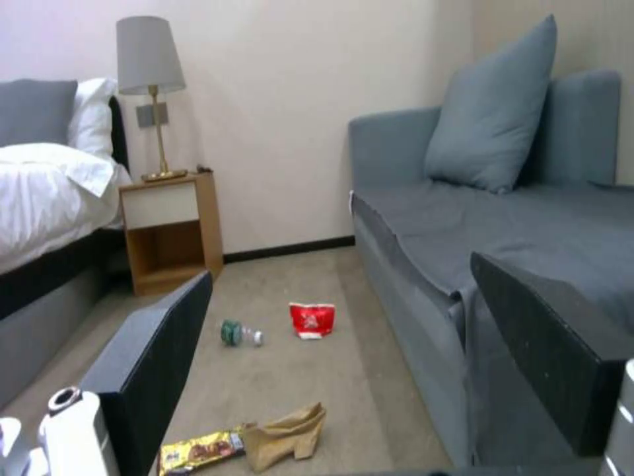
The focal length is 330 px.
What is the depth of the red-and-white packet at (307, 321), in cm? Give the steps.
Physical size ≈ 14.7 cm
Endpoints: (292, 321), (333, 321)
Size in pixels = 333 - 292 = 41 px
Depth = focal length × physical size / size in pixels = 330 × 14.7 / 41 = 118.3 cm
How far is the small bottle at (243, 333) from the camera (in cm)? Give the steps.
Physical size ≈ 14.8 cm
Endpoints: (220, 332), (262, 334)
Size in pixels = √((262 - 220)² + (334 - 332)²) = 42 px
Depth = focal length × physical size / size in pixels = 330 × 14.8 / 42 = 116.3 cm
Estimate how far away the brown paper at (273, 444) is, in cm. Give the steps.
Physical size ≈ 16.8 cm
Endpoints: (246, 455), (322, 426)
Size in pixels = √((322 - 246)² + (455 - 426)²) = 81 px
Depth = focal length × physical size / size in pixels = 330 × 16.8 / 81 = 68.4 cm
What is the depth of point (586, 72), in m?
1.053
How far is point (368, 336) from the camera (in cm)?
110.2
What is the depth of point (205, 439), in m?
0.759
